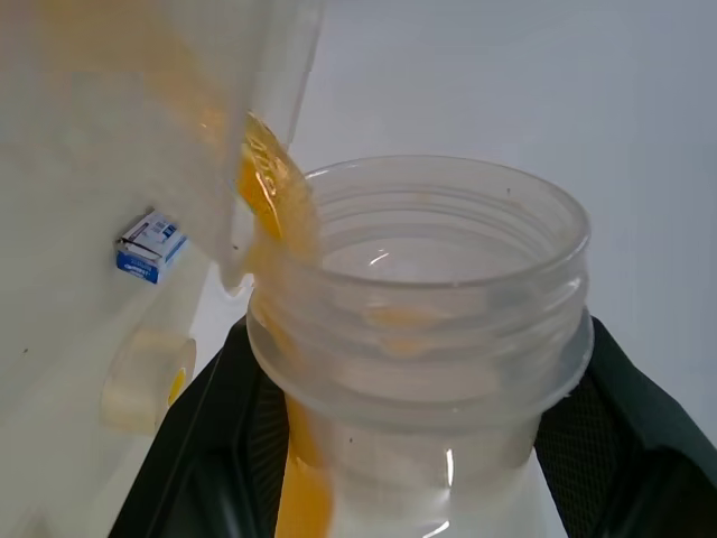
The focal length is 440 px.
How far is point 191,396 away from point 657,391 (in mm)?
70

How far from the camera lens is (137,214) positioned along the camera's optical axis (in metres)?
0.355

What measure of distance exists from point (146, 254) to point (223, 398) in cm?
31.1

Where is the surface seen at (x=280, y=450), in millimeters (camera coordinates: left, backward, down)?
(12, -72, 30)

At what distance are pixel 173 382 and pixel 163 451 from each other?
0.399 metres

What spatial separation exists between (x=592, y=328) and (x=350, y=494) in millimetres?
52

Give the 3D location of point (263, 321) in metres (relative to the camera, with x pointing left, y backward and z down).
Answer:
(0.015, -0.074, 0.009)

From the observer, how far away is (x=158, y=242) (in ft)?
1.143

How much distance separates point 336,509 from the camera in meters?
0.084

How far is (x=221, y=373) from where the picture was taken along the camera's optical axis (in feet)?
0.225

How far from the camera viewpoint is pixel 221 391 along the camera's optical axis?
66mm

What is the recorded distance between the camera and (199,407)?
0.064 m

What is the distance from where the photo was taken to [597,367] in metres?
0.069

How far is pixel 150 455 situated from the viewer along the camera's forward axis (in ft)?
0.199

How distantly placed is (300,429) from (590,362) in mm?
49

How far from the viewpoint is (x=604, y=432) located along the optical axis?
0.065 m

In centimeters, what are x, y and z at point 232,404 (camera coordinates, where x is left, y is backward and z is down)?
(1.8, -6.4, 2.0)

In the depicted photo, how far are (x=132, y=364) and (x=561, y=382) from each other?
41.9cm
